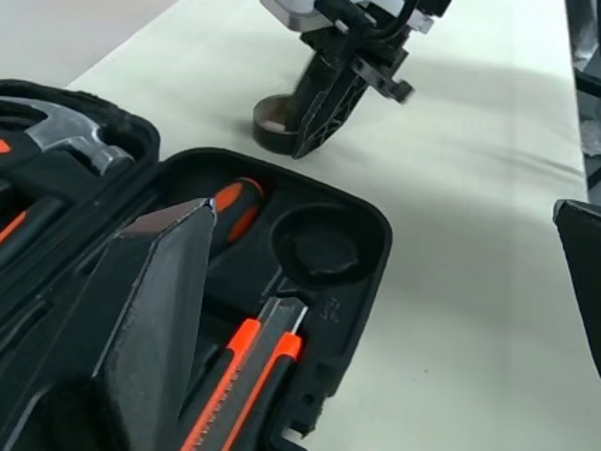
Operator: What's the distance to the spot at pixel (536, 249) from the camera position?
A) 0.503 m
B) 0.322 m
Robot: B
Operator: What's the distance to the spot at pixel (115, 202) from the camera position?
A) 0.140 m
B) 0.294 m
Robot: B
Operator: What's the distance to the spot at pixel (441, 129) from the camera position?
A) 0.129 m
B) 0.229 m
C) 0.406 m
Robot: C
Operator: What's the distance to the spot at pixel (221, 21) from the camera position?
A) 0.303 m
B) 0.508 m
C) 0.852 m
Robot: B
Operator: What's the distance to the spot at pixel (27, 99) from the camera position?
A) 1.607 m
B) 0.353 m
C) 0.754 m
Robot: B
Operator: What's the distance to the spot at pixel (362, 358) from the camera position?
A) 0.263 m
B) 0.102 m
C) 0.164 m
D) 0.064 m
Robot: A
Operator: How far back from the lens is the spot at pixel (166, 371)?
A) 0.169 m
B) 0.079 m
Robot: B
